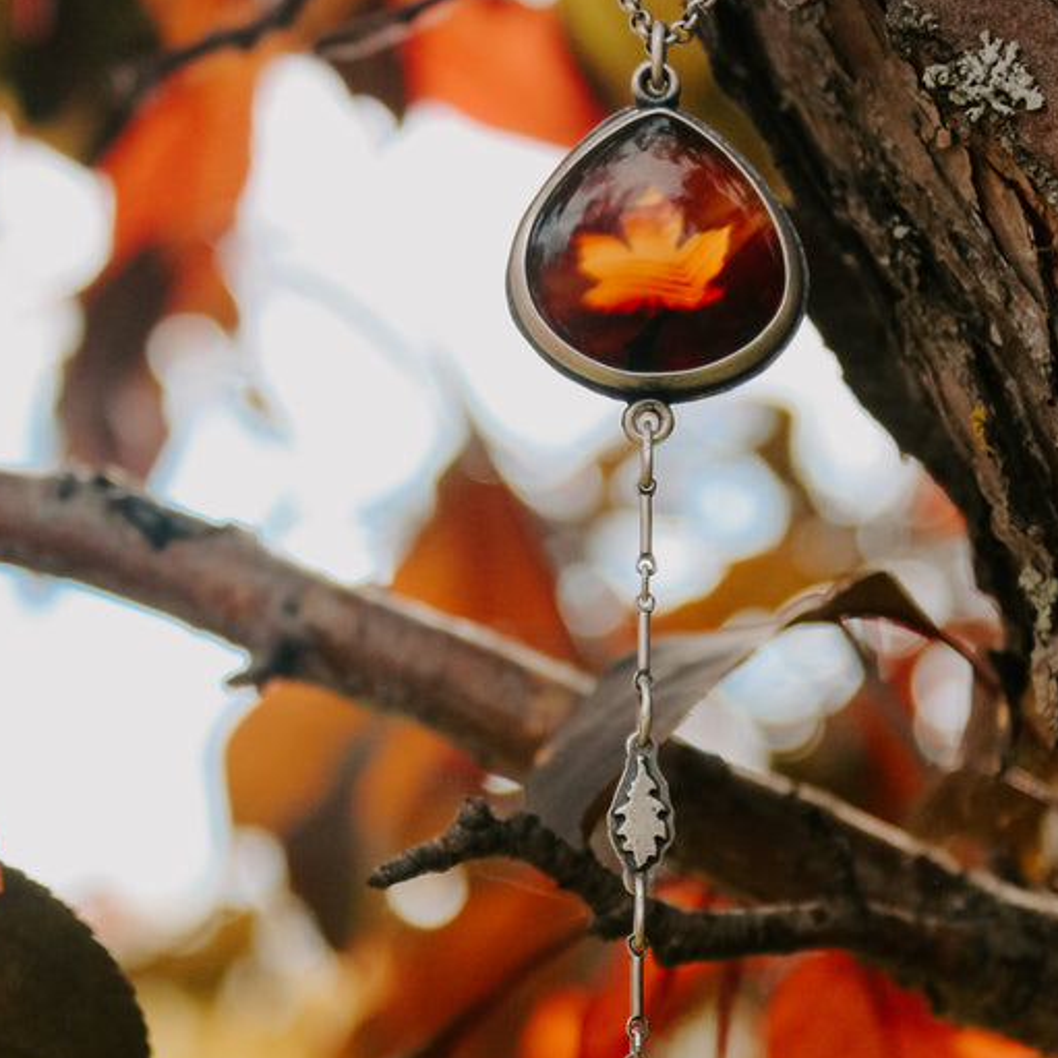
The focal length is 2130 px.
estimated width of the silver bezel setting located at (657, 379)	0.9 inches
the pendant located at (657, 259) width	0.9 inches
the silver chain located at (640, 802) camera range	6.8 inches
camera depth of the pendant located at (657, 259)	7.1 inches
